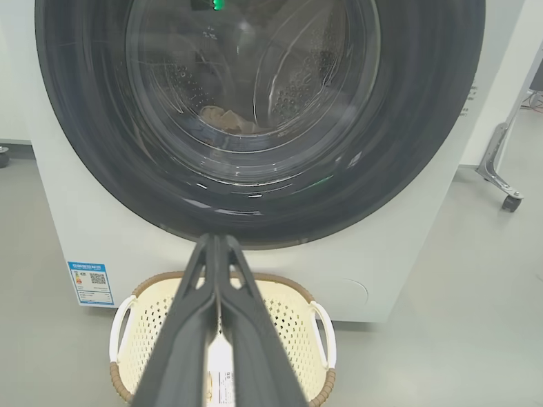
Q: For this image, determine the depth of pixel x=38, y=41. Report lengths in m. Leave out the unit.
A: 0.34
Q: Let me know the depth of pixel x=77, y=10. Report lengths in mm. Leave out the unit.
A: 333
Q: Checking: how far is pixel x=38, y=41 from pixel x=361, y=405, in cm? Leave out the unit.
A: 69
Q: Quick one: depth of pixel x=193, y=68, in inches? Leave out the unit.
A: 17
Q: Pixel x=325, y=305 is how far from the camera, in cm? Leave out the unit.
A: 64
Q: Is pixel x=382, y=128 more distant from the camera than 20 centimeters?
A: yep
